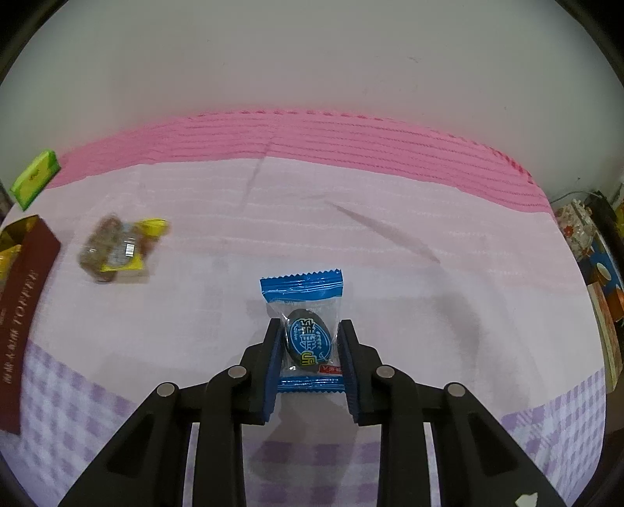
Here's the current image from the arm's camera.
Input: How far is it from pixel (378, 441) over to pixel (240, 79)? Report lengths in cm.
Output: 43.5 cm
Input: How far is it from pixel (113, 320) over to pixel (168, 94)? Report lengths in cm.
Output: 36.9 cm
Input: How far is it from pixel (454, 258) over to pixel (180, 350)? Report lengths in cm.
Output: 21.1 cm
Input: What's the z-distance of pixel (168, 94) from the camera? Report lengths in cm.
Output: 27.5 cm
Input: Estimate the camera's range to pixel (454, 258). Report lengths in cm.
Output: 17.4 cm
